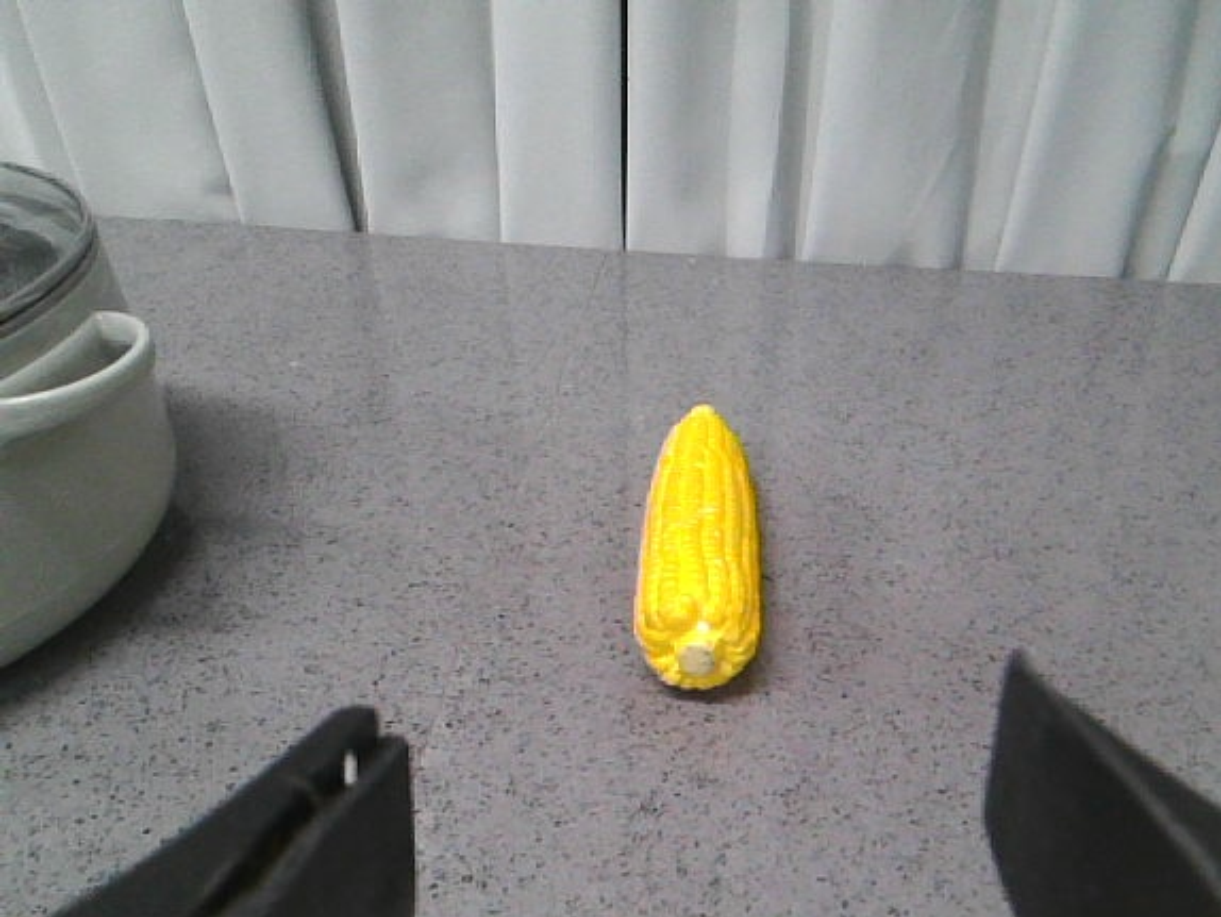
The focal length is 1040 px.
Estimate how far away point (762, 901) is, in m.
0.34
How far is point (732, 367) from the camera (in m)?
0.62
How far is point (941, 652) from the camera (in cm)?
43.1
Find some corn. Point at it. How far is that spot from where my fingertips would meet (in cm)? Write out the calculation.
Where the fingertips would meet: pixel (701, 773), depth ≈ 11.7 cm
Corn: pixel (696, 601), depth ≈ 38.4 cm
Forward = object depth - fingertip depth = 38.4 - 11.7 = 26.7 cm
Right of the fingertips ≈ 0.5 cm
Down from the fingertips ≈ 1.0 cm
Straight-line distance = √(forward² + right² + down²) = √(26.7² + 0.5² + 1.0²) = 26.7 cm
